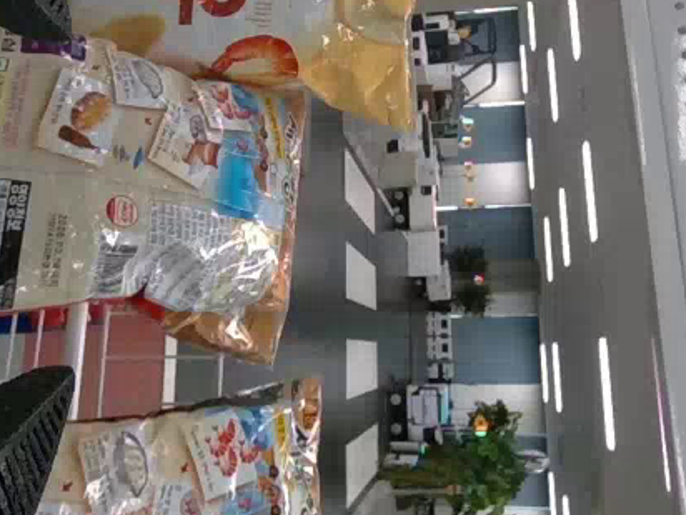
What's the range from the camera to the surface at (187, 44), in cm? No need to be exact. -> 36 cm.
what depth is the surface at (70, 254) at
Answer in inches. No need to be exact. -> 12 in.
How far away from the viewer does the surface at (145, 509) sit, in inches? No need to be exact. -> 12 in.
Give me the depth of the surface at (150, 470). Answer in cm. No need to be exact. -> 31 cm.
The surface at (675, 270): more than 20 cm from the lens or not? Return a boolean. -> True
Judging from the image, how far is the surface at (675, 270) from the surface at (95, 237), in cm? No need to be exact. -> 30 cm.
